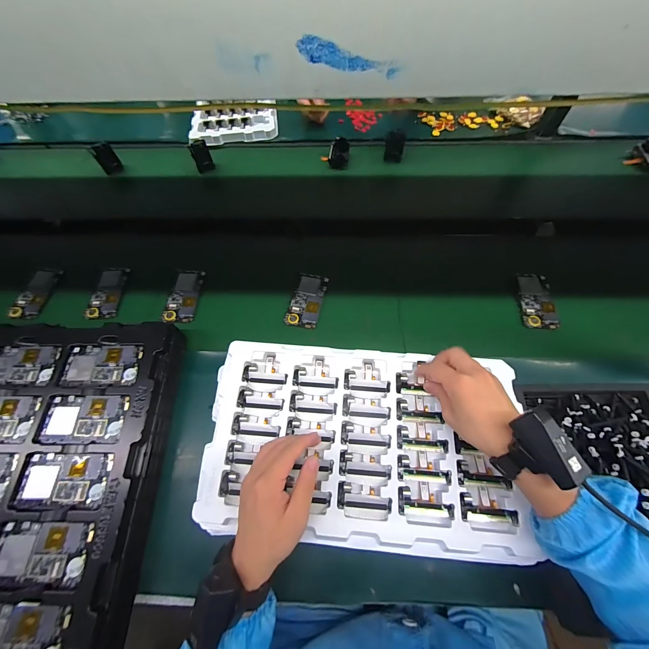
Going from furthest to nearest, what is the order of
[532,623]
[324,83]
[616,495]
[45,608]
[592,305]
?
[592,305], [532,623], [45,608], [616,495], [324,83]

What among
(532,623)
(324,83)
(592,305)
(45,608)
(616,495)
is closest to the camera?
(324,83)

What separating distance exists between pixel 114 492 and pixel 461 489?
0.461m

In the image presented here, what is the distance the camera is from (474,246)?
64.6 cm

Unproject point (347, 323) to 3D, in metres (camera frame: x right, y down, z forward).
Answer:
(0.045, -0.001, 0.584)

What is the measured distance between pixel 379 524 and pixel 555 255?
69.3 centimetres

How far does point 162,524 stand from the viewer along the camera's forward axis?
0.433 m

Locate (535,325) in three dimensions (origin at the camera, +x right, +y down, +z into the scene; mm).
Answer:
(401, 2, 561)

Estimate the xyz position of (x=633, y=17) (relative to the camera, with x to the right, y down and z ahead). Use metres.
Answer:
(0.146, -0.145, 0.140)

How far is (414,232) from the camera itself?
67.7cm

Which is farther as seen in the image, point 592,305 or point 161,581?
point 592,305

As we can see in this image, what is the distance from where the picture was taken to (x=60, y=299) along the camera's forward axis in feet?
2.009

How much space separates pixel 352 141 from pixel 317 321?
54.3cm

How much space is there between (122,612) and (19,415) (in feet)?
1.045

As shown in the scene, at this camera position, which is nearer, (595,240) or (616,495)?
(616,495)

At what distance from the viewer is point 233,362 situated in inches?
17.85

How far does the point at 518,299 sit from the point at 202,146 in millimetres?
823

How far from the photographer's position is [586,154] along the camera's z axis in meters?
0.805

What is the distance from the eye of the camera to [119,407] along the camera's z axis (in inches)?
17.81

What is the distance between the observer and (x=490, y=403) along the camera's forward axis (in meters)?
0.335

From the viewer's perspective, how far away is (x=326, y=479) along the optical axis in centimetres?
38.5

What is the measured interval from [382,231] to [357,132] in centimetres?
39.5
